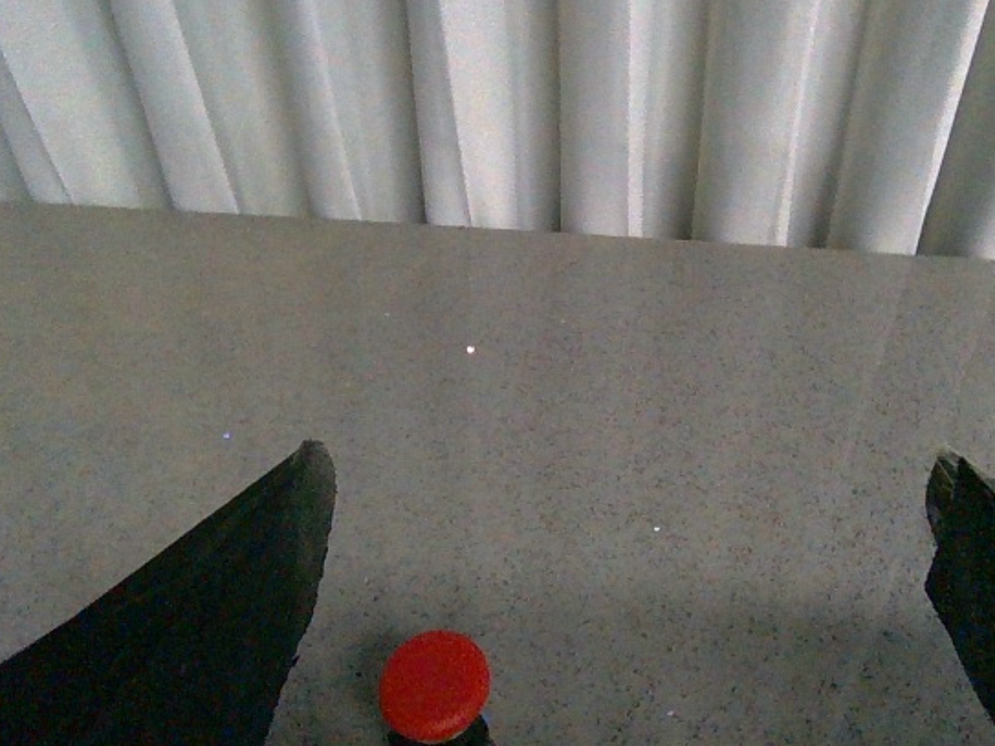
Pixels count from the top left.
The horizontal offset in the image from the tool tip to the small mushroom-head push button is 5.0 centimeters left.
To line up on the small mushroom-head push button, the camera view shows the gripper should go down.
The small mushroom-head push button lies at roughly 24.4 centimeters from the camera.
